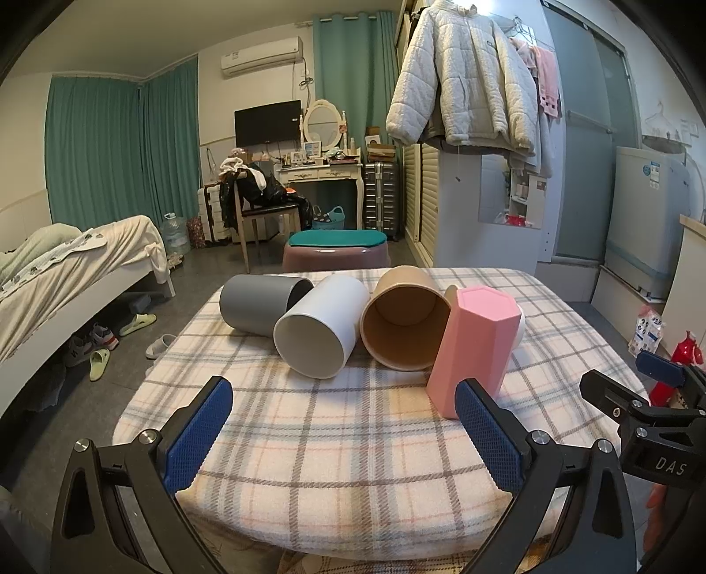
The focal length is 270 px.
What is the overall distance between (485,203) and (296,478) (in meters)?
1.388

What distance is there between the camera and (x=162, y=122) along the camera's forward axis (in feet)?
7.570

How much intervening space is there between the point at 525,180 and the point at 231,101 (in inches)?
113.03

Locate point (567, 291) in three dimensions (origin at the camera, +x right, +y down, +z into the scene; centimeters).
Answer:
(139.9, -6.8, 126.4)

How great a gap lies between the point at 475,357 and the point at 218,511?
208mm

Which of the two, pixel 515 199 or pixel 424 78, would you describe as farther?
pixel 515 199

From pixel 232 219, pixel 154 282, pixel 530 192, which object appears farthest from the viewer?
pixel 232 219

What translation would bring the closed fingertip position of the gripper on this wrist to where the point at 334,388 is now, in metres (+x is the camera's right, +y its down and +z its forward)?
(-0.007, 0.043, 0.107)

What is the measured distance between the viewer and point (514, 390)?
20.9 centimetres

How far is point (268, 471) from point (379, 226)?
2.328m

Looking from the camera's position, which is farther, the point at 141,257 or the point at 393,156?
the point at 393,156

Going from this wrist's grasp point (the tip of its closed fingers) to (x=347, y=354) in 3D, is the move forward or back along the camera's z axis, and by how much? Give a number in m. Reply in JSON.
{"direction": "forward", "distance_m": 0.098}

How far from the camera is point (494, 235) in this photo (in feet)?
3.797

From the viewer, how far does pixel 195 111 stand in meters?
2.259

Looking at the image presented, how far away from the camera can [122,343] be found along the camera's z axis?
111.9cm

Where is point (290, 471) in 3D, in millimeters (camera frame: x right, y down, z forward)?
(-37, 120, 163)

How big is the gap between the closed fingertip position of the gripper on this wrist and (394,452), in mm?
95

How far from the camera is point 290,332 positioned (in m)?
0.235

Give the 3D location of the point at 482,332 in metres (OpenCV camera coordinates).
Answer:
(0.091, 0.020, 0.161)

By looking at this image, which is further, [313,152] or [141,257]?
[313,152]

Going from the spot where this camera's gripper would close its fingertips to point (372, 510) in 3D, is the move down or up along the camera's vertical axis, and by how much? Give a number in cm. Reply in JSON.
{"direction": "down", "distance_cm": 9.7}

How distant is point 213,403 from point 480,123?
1177 millimetres

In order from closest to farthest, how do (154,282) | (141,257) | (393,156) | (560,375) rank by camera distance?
1. (560,375)
2. (141,257)
3. (154,282)
4. (393,156)

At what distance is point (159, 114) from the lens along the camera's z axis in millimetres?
2235

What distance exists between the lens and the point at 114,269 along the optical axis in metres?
1.045

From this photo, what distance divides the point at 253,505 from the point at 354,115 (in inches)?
110.92

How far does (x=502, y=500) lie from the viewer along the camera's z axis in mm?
122
